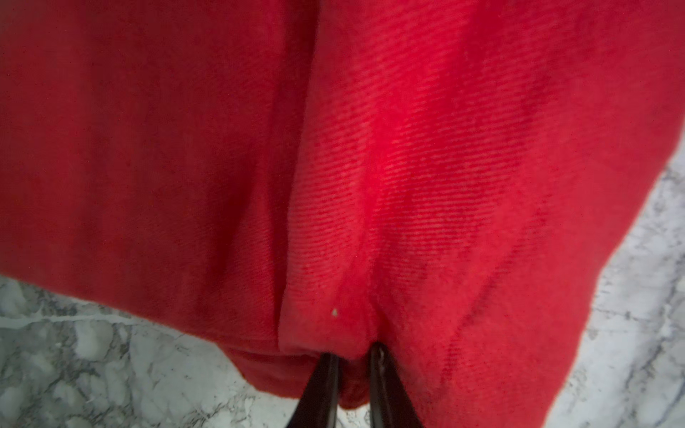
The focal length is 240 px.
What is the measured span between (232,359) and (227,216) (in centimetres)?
6.3

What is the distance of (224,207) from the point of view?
90 millimetres

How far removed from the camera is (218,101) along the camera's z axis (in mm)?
79

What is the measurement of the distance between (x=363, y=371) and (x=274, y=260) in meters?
0.05

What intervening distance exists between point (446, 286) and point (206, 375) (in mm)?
141

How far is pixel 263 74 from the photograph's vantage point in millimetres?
74

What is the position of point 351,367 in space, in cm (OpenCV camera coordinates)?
(0.1, 5.1, 8.7)

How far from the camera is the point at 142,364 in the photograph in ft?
0.45

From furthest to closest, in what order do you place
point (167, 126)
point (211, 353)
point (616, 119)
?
point (211, 353) → point (167, 126) → point (616, 119)

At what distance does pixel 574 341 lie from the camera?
9.5cm

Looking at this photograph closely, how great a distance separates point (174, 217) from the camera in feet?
0.30

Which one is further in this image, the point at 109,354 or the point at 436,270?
the point at 109,354

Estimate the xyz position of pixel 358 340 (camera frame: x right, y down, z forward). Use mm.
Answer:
(3, 40, 84)

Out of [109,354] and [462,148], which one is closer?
[462,148]

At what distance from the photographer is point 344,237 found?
0.236 feet

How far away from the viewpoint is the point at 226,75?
0.249ft

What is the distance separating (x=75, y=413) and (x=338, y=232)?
0.23 meters
